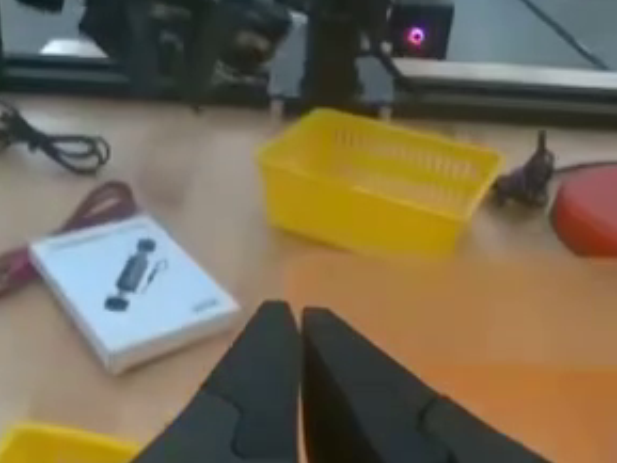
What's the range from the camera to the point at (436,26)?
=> 2708 mm
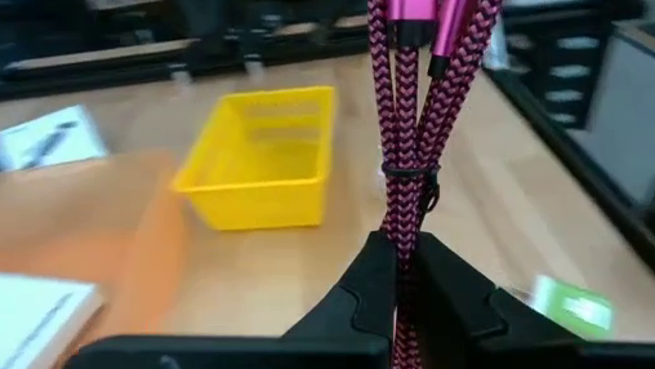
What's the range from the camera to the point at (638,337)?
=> 236 mm
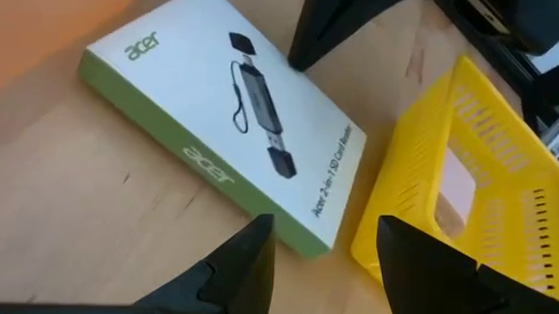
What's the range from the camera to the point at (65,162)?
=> 123 mm
